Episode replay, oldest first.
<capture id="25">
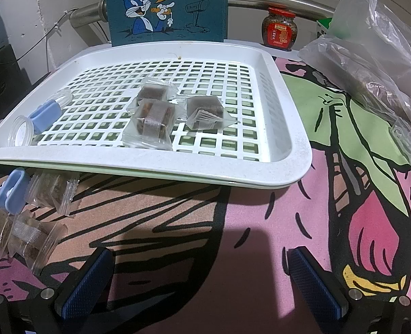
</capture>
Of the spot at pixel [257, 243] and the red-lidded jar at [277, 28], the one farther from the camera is the red-lidded jar at [277, 28].
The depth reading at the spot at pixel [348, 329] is 40 millimeters.
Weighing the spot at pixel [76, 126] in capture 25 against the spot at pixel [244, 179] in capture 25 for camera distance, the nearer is the spot at pixel [244, 179] in capture 25.
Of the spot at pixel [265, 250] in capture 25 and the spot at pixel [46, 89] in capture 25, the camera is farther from the spot at pixel [46, 89] in capture 25.
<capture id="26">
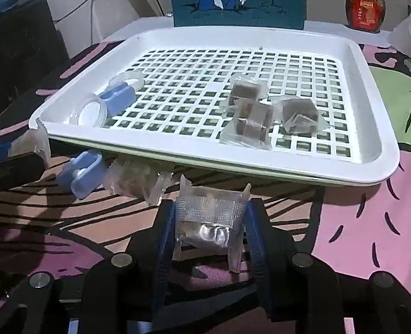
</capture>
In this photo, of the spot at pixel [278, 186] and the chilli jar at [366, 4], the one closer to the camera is the spot at pixel [278, 186].
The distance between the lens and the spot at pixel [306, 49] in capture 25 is 311 millimeters.
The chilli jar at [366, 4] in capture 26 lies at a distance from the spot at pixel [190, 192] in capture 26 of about 505 millimeters.
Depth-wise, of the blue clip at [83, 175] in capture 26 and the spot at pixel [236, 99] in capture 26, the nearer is the blue clip at [83, 175] in capture 26.
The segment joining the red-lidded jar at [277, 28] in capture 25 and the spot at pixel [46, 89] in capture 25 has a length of 463 millimeters.
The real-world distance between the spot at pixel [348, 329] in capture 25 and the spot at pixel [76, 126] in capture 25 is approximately 239 millimeters.
